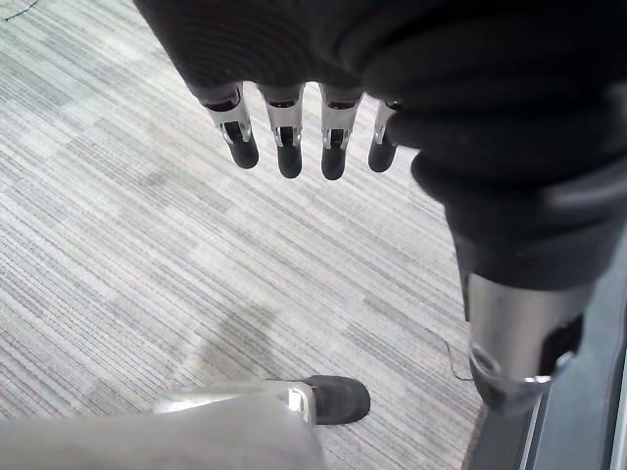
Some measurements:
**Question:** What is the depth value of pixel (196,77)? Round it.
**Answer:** approx. 4 in

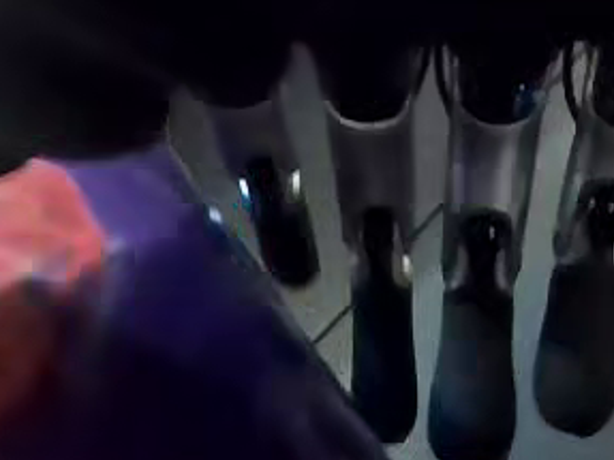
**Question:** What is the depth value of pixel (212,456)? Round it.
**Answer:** approx. 3 in

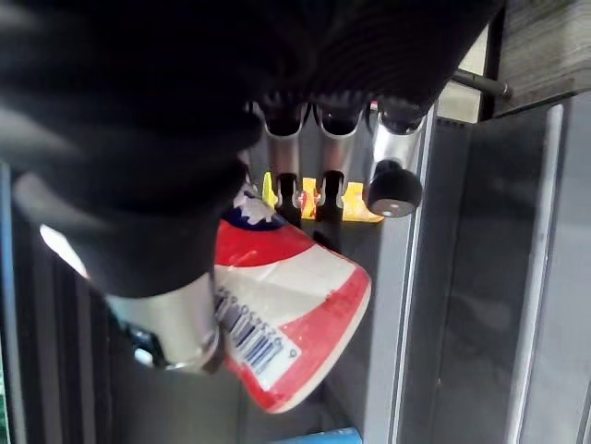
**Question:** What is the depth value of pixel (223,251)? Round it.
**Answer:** approx. 4 in

